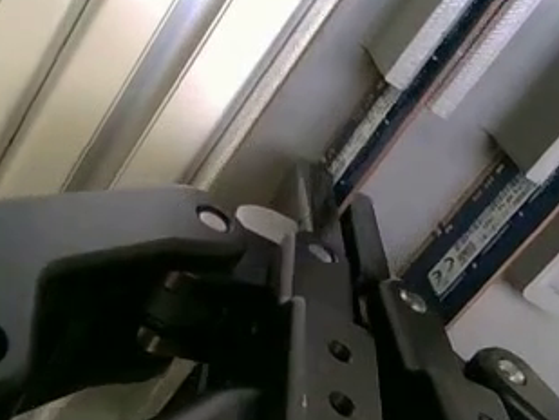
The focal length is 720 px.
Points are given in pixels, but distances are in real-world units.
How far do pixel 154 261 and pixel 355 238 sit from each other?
0.052 m

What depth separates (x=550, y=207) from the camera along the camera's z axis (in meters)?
0.145

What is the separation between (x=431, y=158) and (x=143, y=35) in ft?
0.228

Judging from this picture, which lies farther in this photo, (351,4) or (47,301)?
(351,4)

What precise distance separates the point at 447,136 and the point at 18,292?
4.44 inches

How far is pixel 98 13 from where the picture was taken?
0.498 ft

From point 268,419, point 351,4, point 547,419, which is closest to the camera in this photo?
point 268,419

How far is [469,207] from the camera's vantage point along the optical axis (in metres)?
0.165

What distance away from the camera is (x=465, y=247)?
159 mm

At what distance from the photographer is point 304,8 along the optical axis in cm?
15.2

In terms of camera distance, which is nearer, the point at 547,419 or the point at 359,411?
the point at 359,411

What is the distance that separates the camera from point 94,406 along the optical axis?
196 millimetres

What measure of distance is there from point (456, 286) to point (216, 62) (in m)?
0.072

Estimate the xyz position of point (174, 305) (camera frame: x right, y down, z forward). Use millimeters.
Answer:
(-15, 14, 104)

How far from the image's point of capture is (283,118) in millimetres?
161

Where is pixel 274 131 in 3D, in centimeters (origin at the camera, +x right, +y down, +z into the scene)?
(-0.1, -1.8, 16.2)

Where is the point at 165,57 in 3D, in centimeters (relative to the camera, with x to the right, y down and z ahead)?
(-2.5, -3.3, 15.6)

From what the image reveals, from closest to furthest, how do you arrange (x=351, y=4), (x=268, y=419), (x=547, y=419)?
(x=268, y=419) < (x=547, y=419) < (x=351, y=4)

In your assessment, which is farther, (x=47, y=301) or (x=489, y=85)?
(x=489, y=85)

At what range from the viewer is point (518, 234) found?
0.151 m

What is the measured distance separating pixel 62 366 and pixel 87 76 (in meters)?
0.080

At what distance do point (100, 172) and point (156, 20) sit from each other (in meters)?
0.038

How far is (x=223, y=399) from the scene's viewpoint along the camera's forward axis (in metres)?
0.083
